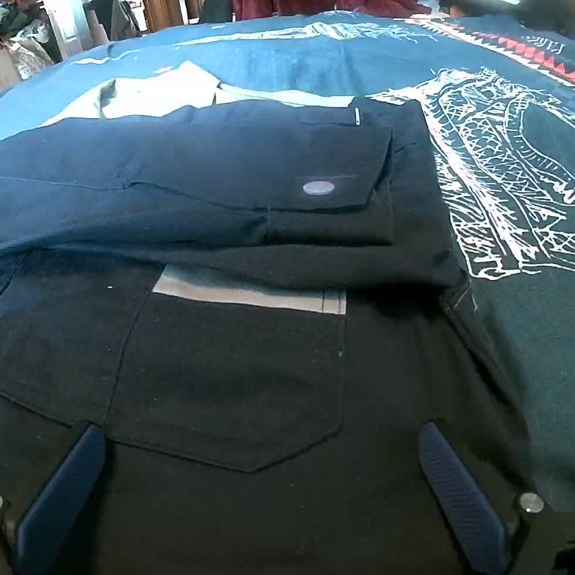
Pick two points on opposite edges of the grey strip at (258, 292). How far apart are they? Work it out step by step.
Physical size: about 7.6 cm
Edge pixels: (158, 280), (346, 303)
Apparent size = sqrt((346 - 158)^2 + (303 - 280)^2) = 189 px
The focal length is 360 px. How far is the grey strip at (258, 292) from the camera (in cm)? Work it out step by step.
Depth = focal length * physical size / apparent size = 360 * 7.6 / 189 = 14.5 cm
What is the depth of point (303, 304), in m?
0.131
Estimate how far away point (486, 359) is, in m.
0.105
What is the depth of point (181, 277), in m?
0.147
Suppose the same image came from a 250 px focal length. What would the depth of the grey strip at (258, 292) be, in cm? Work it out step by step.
Depth = focal length * physical size / apparent size = 250 * 7.6 / 189 = 10.1 cm
